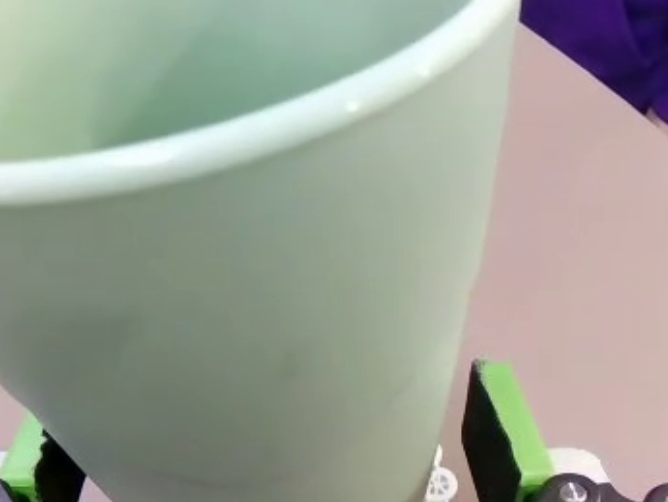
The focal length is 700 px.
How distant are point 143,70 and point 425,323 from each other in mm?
68

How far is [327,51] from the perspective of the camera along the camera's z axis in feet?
0.36

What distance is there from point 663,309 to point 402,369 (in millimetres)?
180

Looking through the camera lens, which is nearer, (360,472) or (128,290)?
(128,290)

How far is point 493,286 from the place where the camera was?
0.784ft

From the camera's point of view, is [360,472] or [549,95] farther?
[549,95]

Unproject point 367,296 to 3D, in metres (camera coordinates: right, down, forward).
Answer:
(0.003, 0.004, 0.063)

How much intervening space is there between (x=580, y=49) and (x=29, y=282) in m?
0.55

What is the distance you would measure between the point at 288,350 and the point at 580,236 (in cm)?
21.0

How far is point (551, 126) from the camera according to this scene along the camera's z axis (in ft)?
0.98

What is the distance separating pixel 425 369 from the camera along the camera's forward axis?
81 mm

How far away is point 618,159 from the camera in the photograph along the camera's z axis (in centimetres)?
27.8

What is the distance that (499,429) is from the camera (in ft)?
0.39

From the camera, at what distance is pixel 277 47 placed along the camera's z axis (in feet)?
0.37

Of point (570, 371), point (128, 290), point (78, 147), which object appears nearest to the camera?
point (128, 290)

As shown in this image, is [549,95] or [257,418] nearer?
[257,418]

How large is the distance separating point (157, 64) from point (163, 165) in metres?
0.07

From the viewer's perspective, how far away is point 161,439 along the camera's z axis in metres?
0.07

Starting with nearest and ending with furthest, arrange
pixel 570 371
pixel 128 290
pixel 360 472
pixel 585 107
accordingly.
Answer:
1. pixel 128 290
2. pixel 360 472
3. pixel 570 371
4. pixel 585 107

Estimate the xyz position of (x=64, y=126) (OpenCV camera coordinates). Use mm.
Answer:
(-43, -20, 105)

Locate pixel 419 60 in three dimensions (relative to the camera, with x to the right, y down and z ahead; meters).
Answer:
(0.007, -0.014, 0.051)

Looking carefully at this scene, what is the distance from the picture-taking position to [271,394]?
0.224 feet

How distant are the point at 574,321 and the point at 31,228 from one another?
20.5 centimetres
